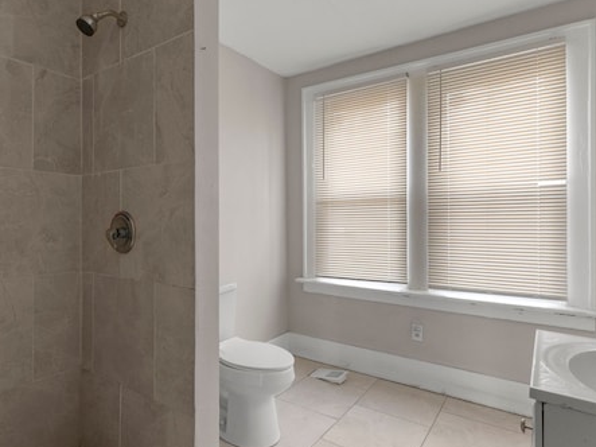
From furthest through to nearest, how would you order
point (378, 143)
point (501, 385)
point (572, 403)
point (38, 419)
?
point (378, 143)
point (501, 385)
point (38, 419)
point (572, 403)

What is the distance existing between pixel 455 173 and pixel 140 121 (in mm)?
2089

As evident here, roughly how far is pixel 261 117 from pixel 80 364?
2.16 metres

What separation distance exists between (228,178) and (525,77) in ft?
6.35

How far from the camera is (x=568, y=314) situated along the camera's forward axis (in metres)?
2.15

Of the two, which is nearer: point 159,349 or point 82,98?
point 159,349

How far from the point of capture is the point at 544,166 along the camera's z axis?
7.46 ft

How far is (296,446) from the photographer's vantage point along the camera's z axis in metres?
1.87

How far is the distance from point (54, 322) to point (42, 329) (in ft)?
0.13

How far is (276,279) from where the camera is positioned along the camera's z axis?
303 cm

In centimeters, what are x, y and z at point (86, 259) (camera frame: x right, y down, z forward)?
(-73, 12, 121)

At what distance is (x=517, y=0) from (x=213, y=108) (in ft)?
6.90

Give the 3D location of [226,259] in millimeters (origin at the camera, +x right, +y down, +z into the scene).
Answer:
(-499, 246, 2486)

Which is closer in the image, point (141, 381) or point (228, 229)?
point (141, 381)

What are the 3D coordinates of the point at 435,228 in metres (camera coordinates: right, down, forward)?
(0.93, 0.03, 2.59)

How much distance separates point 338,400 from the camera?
2354 millimetres

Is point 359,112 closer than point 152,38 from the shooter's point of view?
No

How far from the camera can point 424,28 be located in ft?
8.03

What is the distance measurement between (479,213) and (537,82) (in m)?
0.82

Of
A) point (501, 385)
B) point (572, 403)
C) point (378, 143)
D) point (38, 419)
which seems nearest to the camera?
point (572, 403)

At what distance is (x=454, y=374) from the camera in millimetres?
2459

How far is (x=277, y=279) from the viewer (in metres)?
3.05

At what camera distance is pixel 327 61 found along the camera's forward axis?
113 inches
